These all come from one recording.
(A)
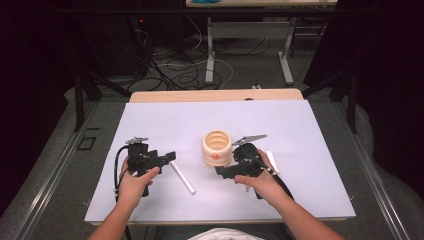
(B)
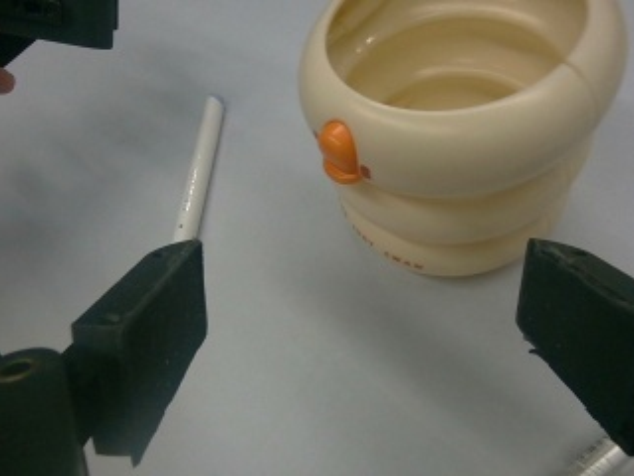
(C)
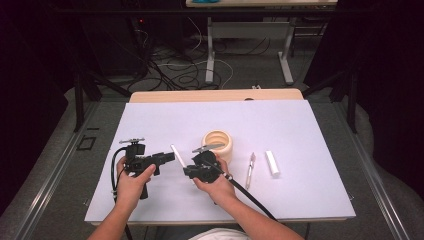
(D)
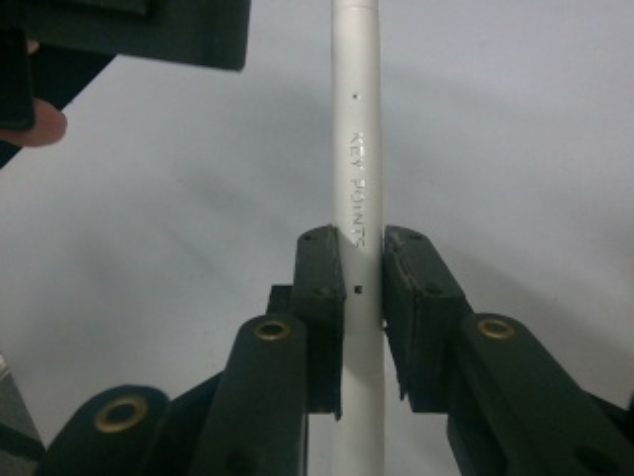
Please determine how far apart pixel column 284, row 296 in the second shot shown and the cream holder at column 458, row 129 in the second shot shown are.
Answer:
12.6 cm
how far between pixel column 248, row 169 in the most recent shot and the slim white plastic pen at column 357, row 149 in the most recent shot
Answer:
13.0 cm
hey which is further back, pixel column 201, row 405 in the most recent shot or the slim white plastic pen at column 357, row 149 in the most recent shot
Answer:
the slim white plastic pen at column 357, row 149 in the most recent shot
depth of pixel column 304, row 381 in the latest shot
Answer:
5.8 cm
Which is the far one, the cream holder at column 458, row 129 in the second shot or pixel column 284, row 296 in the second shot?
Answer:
pixel column 284, row 296 in the second shot
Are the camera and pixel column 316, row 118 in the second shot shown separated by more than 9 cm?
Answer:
yes
